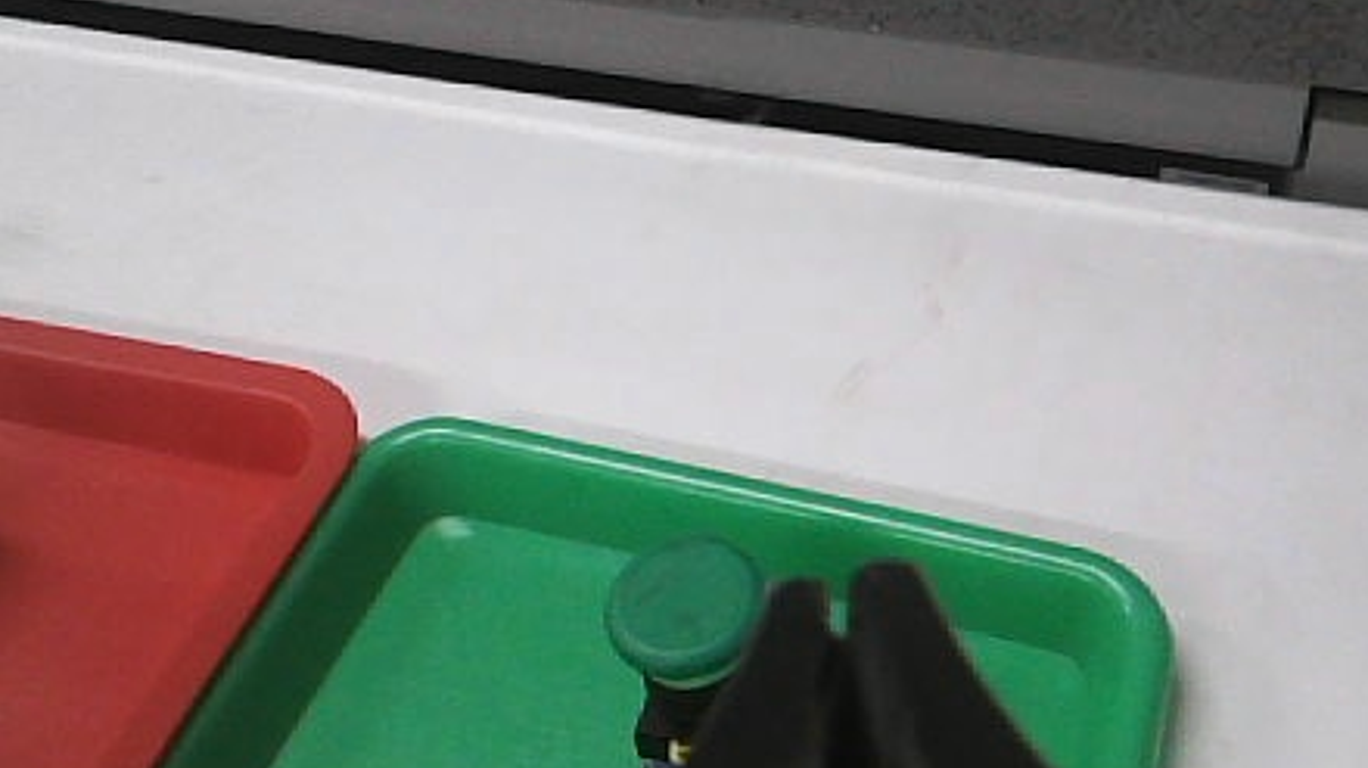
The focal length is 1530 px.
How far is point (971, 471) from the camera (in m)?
0.481
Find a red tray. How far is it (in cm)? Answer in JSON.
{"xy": [138, 480], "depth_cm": 50.4}
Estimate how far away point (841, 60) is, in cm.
59.2
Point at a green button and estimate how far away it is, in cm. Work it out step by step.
Location: (685, 604)
Endpoints: (648, 676), (716, 540)
Apparent span = √((716 - 648)² + (676 - 540)²) = 152 px
Real span ≈ 3.6 cm
Distance from the camera = focal length · real span / apparent span = 1530 · 3.6 / 152 = 36.2 cm
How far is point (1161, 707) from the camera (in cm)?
39.4
